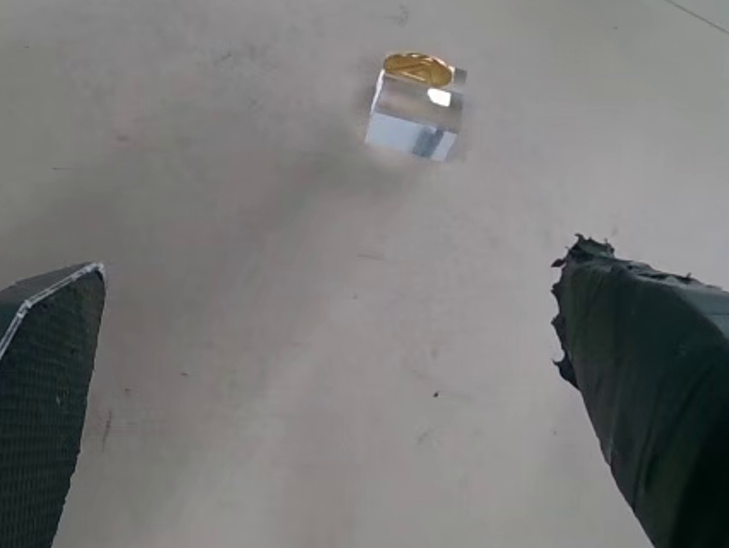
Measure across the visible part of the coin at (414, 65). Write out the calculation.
Real span ≈ 2.5 cm
Edge pixels: (387, 57), (452, 78)
Apparent span = √((452 − 387)² + (78 − 57)²) = 68 px
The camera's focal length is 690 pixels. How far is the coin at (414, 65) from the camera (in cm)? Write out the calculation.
Depth = focal length × real span ÷ apparent span = 690 × 2.5 ÷ 68 = 25.4 cm
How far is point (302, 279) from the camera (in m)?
0.210
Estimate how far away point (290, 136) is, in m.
0.238
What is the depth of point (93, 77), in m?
0.240
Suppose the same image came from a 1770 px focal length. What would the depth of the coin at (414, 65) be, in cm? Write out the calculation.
Depth = focal length × real span ÷ apparent span = 1770 × 2.5 ÷ 68 = 65.1 cm
